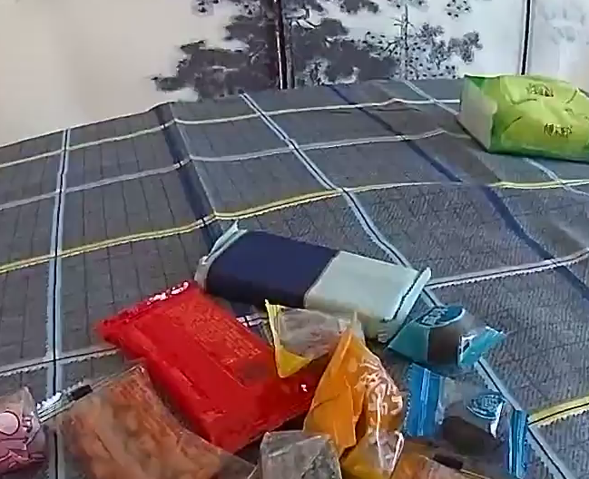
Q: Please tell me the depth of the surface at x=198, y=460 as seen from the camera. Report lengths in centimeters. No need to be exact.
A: approx. 19 centimeters
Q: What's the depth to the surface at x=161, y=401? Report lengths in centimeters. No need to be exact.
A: approx. 22 centimeters
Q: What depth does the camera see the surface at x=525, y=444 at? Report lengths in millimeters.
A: approx. 216 millimeters
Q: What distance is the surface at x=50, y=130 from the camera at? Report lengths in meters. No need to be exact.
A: approx. 0.72 meters
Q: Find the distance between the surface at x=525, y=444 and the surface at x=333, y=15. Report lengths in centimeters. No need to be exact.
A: approx. 70 centimeters
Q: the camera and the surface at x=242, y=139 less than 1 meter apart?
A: yes
